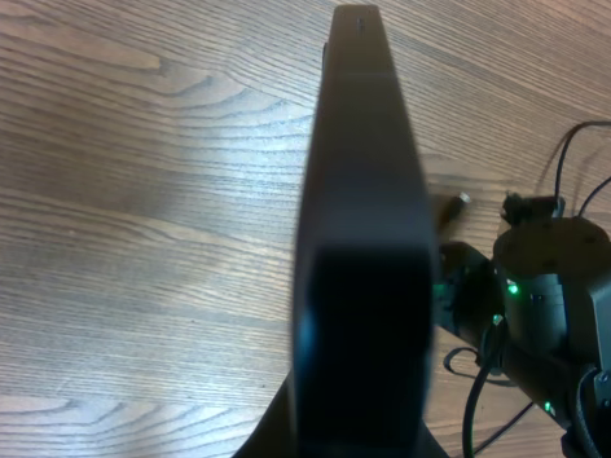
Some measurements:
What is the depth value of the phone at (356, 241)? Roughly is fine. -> approx. 5 cm
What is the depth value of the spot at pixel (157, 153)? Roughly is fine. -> approx. 34 cm
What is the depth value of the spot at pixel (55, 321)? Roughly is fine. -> approx. 34 cm
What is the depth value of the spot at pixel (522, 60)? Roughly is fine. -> approx. 41 cm
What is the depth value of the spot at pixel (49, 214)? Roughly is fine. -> approx. 32 cm
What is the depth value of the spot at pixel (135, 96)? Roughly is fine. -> approx. 32 cm
